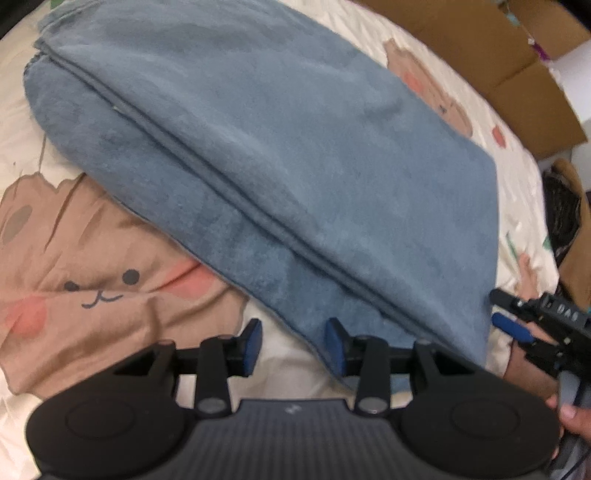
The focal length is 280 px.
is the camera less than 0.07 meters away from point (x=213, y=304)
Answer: no
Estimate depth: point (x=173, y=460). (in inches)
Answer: About 1.5 inches.
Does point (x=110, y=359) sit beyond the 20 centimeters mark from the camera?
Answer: no
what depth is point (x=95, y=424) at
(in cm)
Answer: Its depth is about 4.0 centimeters.
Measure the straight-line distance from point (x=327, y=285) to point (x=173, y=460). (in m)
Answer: Around 0.136 meters.
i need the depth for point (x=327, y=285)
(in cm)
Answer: 16.5 centimeters from the camera.
